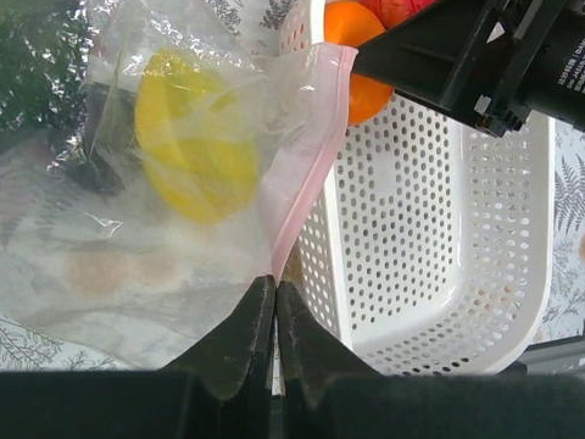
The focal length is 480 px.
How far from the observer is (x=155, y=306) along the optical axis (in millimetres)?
336

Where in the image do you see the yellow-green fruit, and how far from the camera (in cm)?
[193, 144], 26.7 cm

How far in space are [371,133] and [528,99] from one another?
0.153 meters

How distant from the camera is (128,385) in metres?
0.033

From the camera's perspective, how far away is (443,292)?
491 millimetres

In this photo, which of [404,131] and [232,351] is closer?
[232,351]

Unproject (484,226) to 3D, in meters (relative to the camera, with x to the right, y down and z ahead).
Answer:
(0.189, 0.007, 0.475)

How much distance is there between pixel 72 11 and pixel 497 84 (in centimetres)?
24.3

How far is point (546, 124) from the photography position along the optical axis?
1.348ft

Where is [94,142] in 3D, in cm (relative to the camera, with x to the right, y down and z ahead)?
(-11.9, -4.7, 28.5)

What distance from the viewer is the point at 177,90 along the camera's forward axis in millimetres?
261

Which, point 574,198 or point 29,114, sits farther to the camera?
point 574,198

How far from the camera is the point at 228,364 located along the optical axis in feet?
0.266

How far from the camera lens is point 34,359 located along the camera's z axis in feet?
0.992

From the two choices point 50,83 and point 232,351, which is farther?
point 50,83

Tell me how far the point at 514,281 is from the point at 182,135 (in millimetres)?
350

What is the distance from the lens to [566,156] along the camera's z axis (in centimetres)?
57.5

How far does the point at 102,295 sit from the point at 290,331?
0.842 ft

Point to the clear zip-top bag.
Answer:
[83,156]
